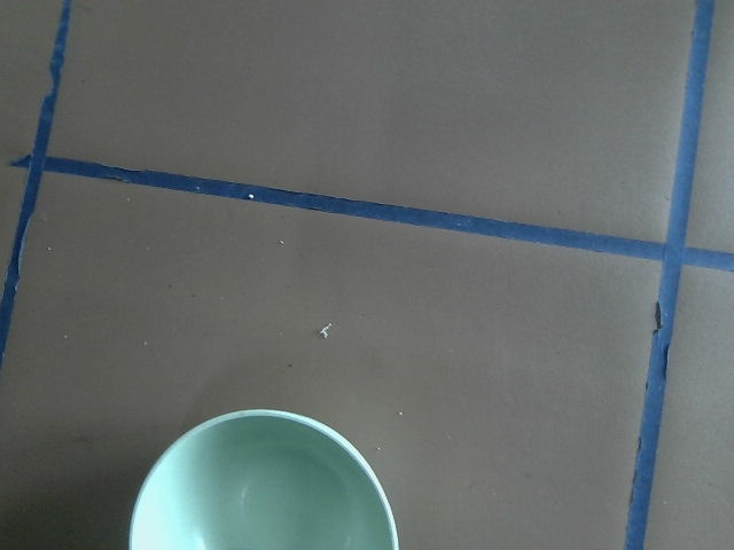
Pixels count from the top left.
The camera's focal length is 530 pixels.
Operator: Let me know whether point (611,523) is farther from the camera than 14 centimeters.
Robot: Yes
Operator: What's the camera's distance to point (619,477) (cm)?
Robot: Somewhere near 29.7 centimeters.
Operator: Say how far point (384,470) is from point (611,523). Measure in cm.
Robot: 13.0 centimeters or so.
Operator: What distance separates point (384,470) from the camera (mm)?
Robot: Point (384,470) sits about 311 millimeters away.
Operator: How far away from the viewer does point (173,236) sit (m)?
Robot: About 0.334 meters from the camera.
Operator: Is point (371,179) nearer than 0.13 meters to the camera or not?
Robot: No
